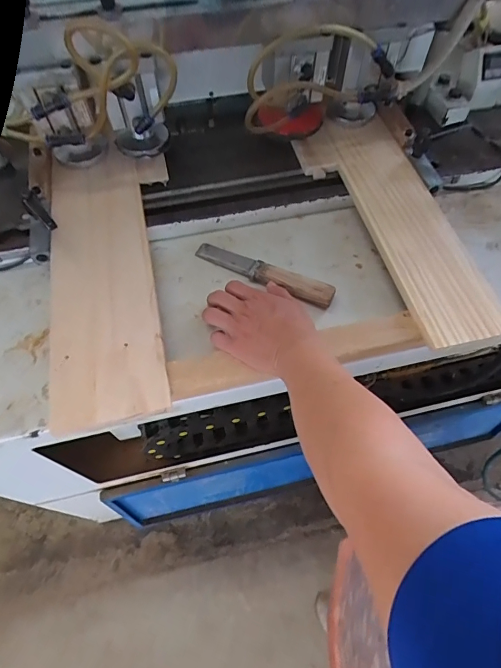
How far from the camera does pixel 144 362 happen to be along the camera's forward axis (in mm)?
437

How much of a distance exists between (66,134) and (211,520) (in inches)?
39.00

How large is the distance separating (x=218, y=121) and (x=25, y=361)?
0.516 meters

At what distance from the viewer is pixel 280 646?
100.4 centimetres

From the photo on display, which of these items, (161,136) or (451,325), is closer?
(451,325)

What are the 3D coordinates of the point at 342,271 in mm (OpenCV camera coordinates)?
(127, -86, 554)

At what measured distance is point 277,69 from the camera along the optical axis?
526 mm

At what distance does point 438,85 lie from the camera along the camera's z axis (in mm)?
735

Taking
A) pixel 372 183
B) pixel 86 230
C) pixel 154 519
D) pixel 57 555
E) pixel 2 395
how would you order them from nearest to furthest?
pixel 2 395
pixel 86 230
pixel 372 183
pixel 154 519
pixel 57 555

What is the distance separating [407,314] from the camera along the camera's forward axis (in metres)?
0.487

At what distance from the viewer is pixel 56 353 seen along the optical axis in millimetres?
440

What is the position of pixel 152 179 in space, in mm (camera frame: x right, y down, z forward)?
(-145, -229, 599)

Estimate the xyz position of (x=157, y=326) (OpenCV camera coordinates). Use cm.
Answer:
(-10.5, -0.8, 45.5)

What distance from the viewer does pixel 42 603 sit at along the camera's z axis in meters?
1.010

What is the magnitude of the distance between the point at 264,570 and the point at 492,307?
0.914m

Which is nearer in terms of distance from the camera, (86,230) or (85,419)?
(85,419)

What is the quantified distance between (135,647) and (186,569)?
19.9 centimetres

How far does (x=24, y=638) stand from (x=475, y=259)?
1.279 m

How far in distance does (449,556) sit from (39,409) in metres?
0.434

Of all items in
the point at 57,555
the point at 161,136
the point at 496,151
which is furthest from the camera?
the point at 57,555

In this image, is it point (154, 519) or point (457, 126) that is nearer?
point (457, 126)

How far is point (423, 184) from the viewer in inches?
23.32

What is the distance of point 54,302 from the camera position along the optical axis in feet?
1.521
